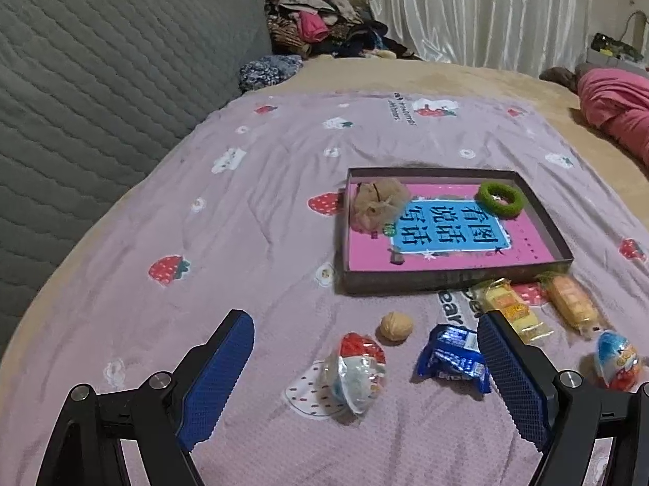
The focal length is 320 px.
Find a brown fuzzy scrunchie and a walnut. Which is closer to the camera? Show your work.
Brown fuzzy scrunchie: pixel (378, 202), depth: about 44.5 cm
Walnut: pixel (396, 327), depth: about 30.3 cm
Compare the depths: 30.3 < 44.5
Closer: walnut
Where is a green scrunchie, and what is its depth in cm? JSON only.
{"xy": [500, 197], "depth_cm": 50.9}
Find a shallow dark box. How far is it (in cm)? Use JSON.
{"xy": [553, 235], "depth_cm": 41.1}
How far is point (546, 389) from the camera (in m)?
0.07
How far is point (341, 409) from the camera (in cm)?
24.7
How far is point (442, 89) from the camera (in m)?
1.05
